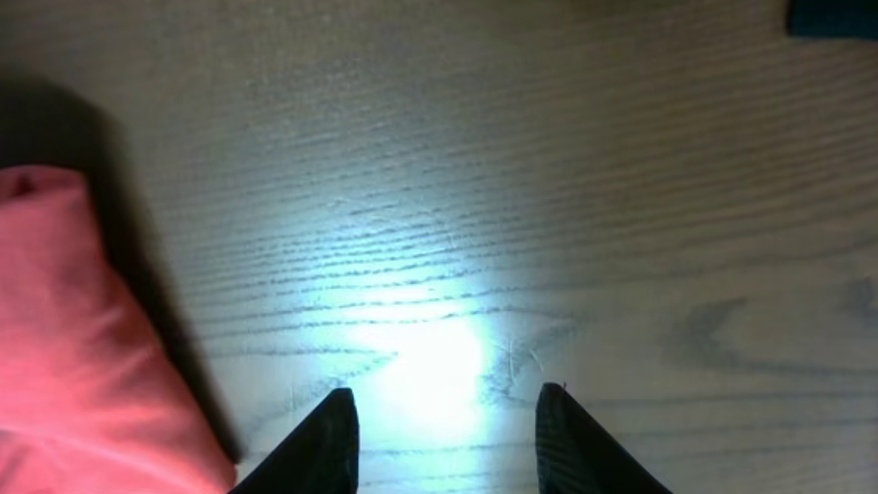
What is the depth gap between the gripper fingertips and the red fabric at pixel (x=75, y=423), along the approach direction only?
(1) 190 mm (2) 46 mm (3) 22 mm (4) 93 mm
4

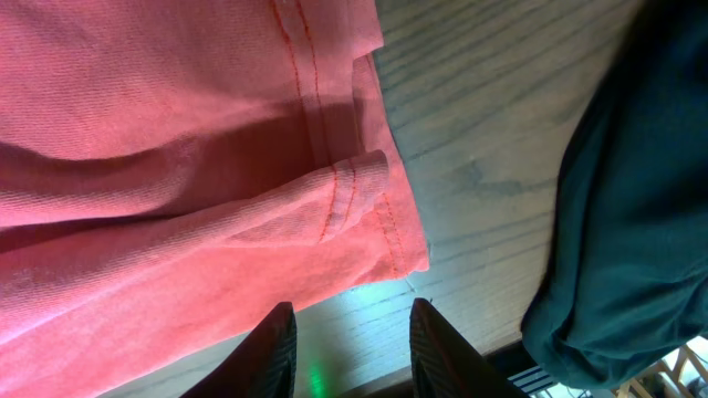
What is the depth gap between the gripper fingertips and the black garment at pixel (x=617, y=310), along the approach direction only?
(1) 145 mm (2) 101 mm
2

